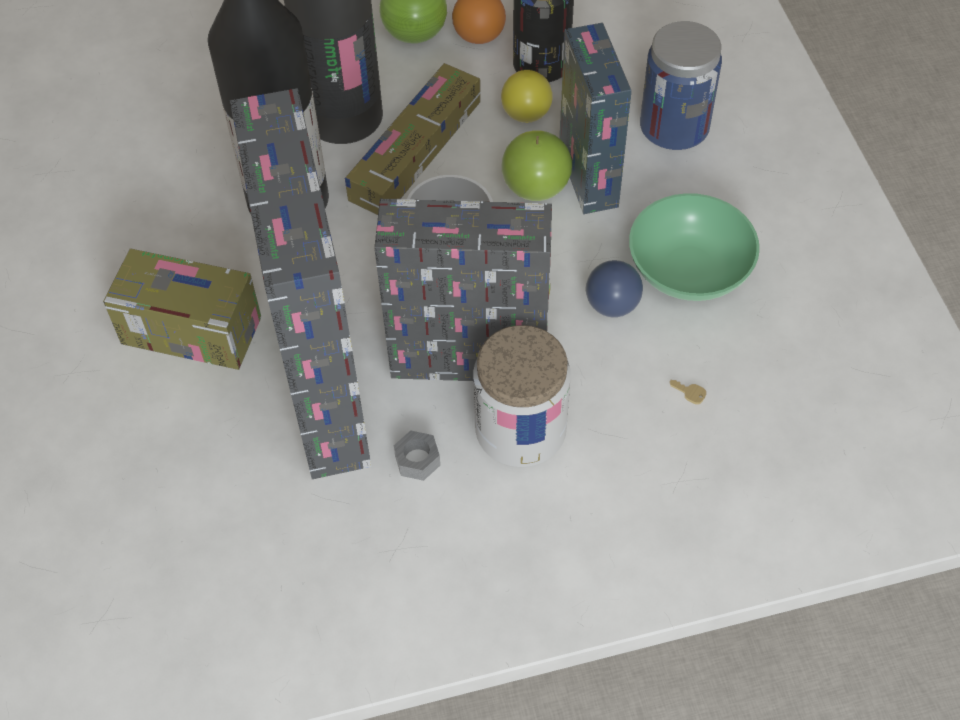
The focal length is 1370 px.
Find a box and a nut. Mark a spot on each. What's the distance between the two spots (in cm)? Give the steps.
Box: pixel (183, 308), depth ≈ 129.8 cm
Nut: pixel (412, 444), depth ≈ 128.7 cm
Difference across the image ≈ 25.2 cm
Depth difference = 129.8 - 128.7 = 1.1 cm
Total distance = √(difference across the image² + depth difference²) = √(25.2² + 1.1²) = 25.2 cm
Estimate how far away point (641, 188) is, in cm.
146.9
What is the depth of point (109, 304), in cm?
130.7
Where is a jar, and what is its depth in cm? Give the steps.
Pixel: (680, 85)
Opposite edges: (669, 148), (690, 22)
Apparent span = √((690 - 669)² + (148 - 22)²) = 128 px
True span ≈ 13.5 cm
Distance from the camera = focal length × true span / apparent span = 1370 × 13.5 / 128 = 144.5 cm
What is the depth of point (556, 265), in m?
1.41
